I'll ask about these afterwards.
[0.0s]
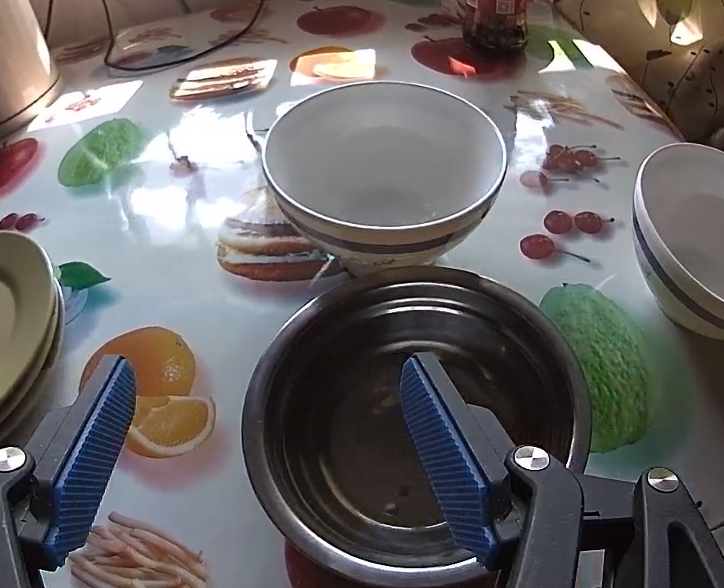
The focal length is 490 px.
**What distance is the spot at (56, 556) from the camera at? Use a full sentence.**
The spot at (56, 556) sits 5.8 centimetres from the camera.

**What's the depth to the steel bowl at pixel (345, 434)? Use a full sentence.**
In this image, the depth of the steel bowl at pixel (345, 434) is roughly 20.2 centimetres.

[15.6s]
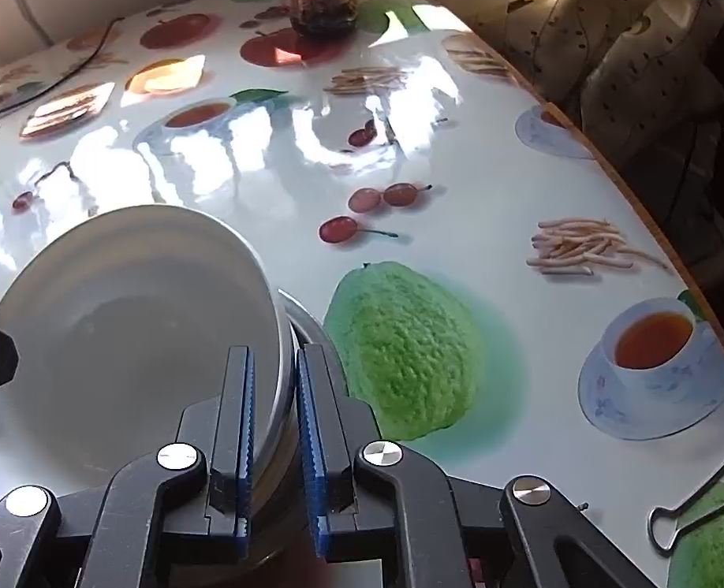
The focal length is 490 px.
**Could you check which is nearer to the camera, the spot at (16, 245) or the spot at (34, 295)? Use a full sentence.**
Between the spot at (16, 245) and the spot at (34, 295), the one more in the foreground is the spot at (34, 295).

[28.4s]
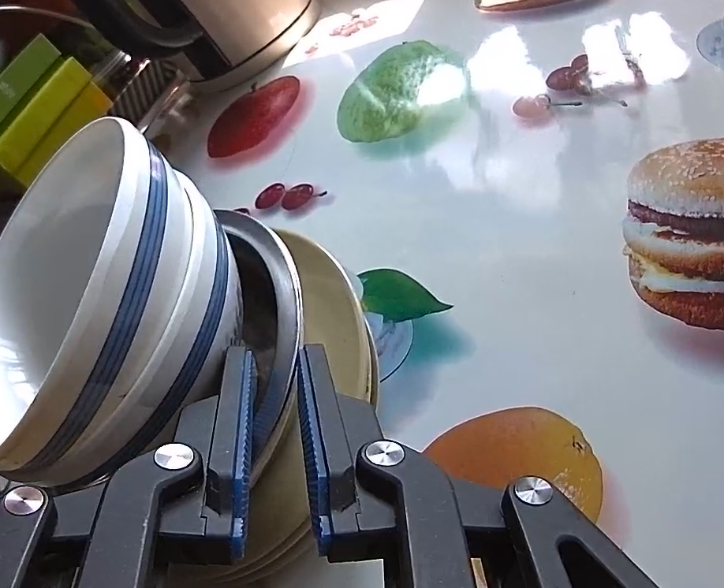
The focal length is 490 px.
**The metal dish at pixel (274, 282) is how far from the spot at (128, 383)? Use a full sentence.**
The metal dish at pixel (274, 282) lies at a distance from the spot at (128, 383) of about 5.5 centimetres.

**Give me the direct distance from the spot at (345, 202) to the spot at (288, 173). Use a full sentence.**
The vector from the spot at (345, 202) to the spot at (288, 173) has a length of 5.4 centimetres.

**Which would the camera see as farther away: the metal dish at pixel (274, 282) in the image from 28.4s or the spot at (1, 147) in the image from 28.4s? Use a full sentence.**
Comparing how far the metal dish at pixel (274, 282) in the image from 28.4s and the spot at (1, 147) in the image from 28.4s are from the camera, the farther is the spot at (1, 147) in the image from 28.4s.

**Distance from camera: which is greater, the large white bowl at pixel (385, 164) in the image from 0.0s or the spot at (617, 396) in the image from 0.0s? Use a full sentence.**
Of the pair the large white bowl at pixel (385, 164) in the image from 0.0s and the spot at (617, 396) in the image from 0.0s, the one farther out is the large white bowl at pixel (385, 164) in the image from 0.0s.

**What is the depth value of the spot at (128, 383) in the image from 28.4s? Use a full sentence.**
Seen from the camera, the spot at (128, 383) in the image from 28.4s lies at a depth of 9.3 centimetres.

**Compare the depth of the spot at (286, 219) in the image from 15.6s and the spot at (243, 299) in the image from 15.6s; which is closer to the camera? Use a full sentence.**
Comparing how far the spot at (286, 219) in the image from 15.6s and the spot at (243, 299) in the image from 15.6s are from the camera, the nearer is the spot at (243, 299) in the image from 15.6s.

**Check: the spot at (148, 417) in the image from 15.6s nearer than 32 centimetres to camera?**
yes

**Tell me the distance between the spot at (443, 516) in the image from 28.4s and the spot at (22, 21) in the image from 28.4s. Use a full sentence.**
distance from the spot at (443, 516) in the image from 28.4s to the spot at (22, 21) in the image from 28.4s is roughly 62.5 centimetres

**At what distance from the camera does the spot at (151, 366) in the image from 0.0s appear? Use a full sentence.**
Seen from the camera, the spot at (151, 366) in the image from 0.0s lies at a depth of 22.7 centimetres.

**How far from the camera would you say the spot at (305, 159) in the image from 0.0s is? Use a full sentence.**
In camera coordinates, the spot at (305, 159) in the image from 0.0s has a depth of 23.1 centimetres.

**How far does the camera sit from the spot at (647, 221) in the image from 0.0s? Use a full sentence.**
The spot at (647, 221) in the image from 0.0s is at a depth of 18.9 centimetres.

